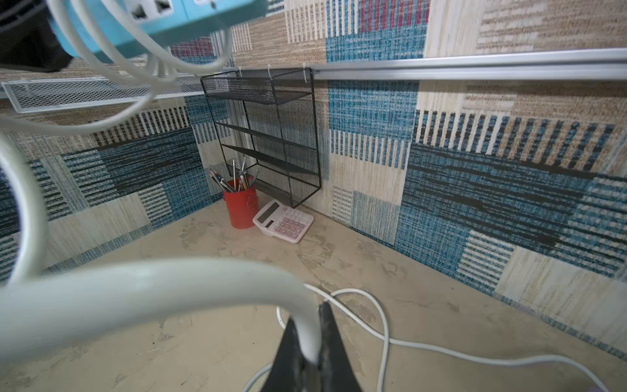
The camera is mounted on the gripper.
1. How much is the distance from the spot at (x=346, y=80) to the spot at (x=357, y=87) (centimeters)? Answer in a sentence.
The actual distance between the spot at (x=346, y=80) and the spot at (x=357, y=87) is close to 3.2 cm.
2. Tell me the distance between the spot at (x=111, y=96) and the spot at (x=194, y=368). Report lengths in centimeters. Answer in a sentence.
The estimated distance from the spot at (x=194, y=368) to the spot at (x=111, y=96) is 61.3 cm.
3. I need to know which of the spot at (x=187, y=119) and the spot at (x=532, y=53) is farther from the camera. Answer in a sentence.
Comparing the spot at (x=187, y=119) with the spot at (x=532, y=53), the object at greater depth is the spot at (x=187, y=119).
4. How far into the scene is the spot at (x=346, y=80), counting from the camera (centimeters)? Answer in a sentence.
From the viewpoint of this photo, the spot at (x=346, y=80) is 50.7 cm away.
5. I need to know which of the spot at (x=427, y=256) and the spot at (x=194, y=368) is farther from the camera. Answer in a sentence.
Of the spot at (x=427, y=256) and the spot at (x=194, y=368), the more distant from the viewpoint is the spot at (x=427, y=256).
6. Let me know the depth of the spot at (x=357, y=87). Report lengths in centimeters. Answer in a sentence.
The spot at (x=357, y=87) appears at a camera distance of 49.7 cm.
